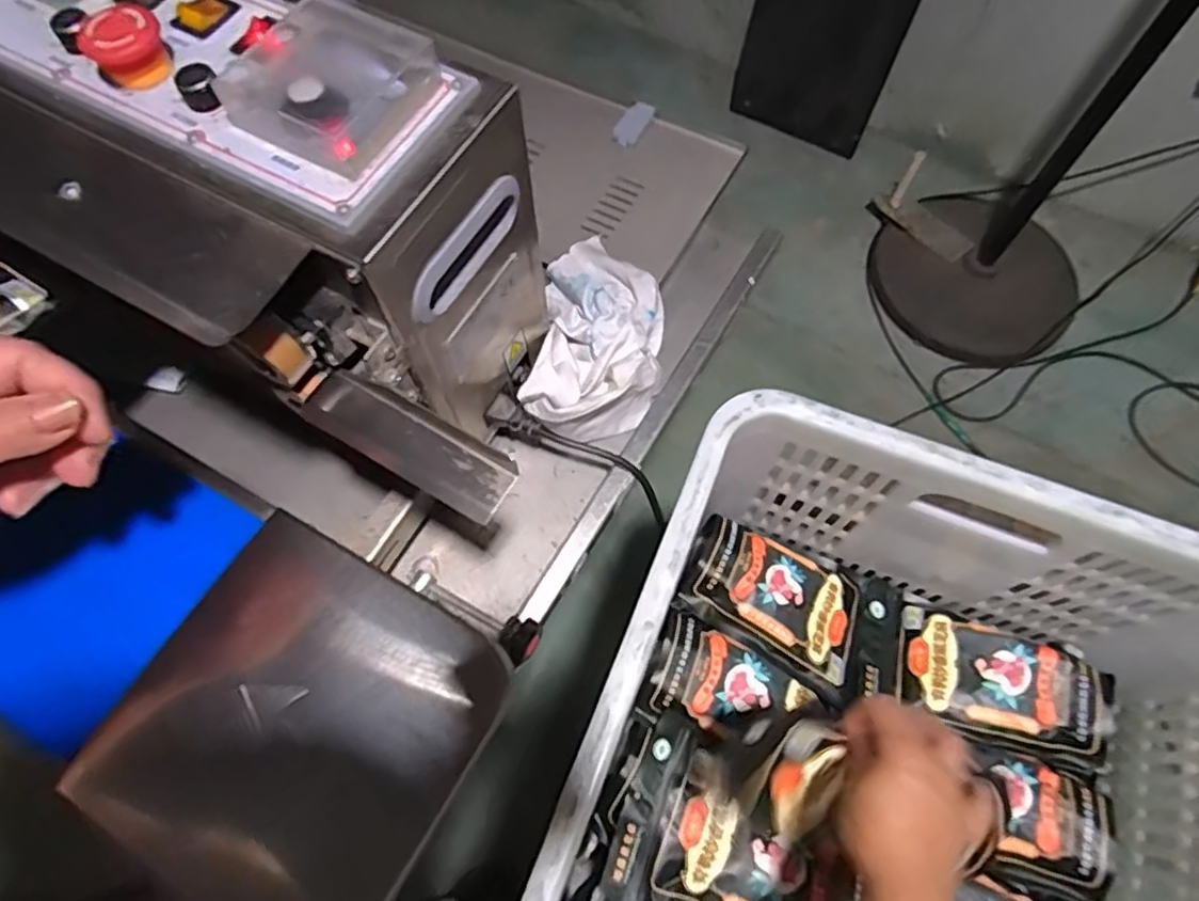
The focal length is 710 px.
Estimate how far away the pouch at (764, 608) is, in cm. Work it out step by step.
Opposite edges: (694, 544), (849, 644)
Physical size ≈ 16.6 cm
Apparent size = √((849 - 694)² + (644 - 544)²) = 184 px
Depth = focal length × physical size / apparent size = 710 × 16.6 / 184 = 64.1 cm
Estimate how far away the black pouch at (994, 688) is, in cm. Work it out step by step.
Opposite edges: (901, 655), (1115, 722)
Physical size ≈ 19.2 cm
Apparent size = √((1115 - 901)² + (722 - 655)²) = 224 px
Depth = focal length × physical size / apparent size = 710 × 19.2 / 224 = 60.9 cm
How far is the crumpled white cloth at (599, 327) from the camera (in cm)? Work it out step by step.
Opposite edges: (600, 239), (555, 431)
Physical size ≈ 16.4 cm
Apparent size = √((600 - 555)² + (431 - 239)²) = 197 px
Depth = focal length × physical size / apparent size = 710 × 16.4 / 197 = 59.1 cm
